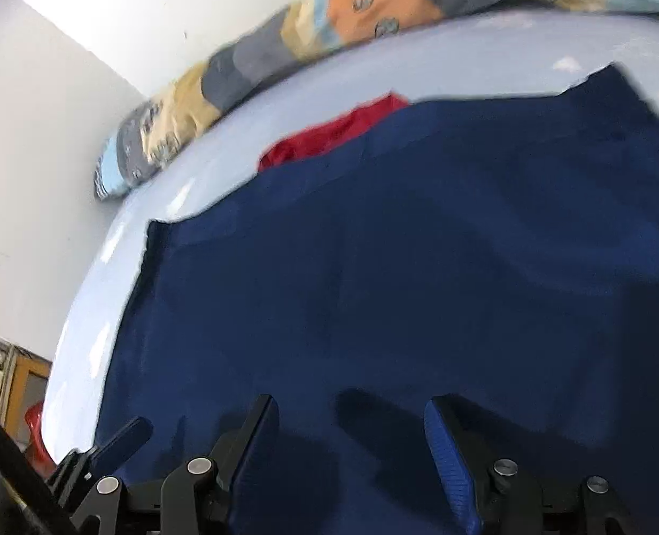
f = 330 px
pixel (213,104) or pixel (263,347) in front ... pixel (263,347)
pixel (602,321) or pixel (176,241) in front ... pixel (602,321)
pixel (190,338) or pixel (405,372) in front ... pixel (405,372)
